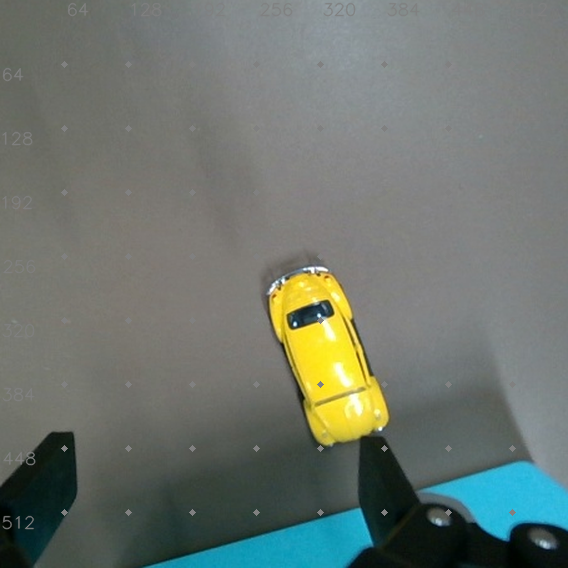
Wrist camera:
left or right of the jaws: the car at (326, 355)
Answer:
right
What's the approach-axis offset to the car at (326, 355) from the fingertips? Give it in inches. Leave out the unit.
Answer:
4.1
